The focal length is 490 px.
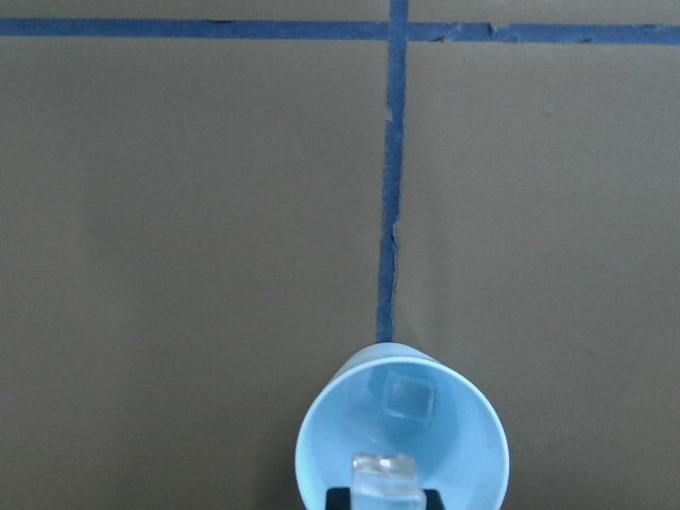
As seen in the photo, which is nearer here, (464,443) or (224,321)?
(464,443)

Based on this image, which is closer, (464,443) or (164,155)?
(464,443)

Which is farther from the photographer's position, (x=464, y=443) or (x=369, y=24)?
(x=369, y=24)

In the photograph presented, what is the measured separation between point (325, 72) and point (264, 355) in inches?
6.08

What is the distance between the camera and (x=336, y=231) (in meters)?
0.262

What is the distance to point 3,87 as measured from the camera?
27.0 centimetres

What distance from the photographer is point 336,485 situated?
20.8cm

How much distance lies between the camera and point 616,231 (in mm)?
254

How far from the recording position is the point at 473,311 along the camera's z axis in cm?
25.8

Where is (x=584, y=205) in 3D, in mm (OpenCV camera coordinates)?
(126, -25, 255)

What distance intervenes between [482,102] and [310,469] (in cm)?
19.6

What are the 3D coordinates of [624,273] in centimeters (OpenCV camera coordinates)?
(14.7, 1.0, 25.4)

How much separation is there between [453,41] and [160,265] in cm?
19.6

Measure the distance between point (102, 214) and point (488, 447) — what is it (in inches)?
8.88

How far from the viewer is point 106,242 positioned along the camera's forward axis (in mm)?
268

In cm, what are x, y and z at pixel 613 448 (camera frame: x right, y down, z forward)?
(14.2, 10.2, 25.5)

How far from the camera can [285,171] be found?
0.263 metres

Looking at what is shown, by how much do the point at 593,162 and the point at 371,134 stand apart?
11.6cm

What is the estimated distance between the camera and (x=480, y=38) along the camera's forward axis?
256mm

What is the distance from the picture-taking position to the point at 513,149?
256mm

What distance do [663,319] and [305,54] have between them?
233 millimetres
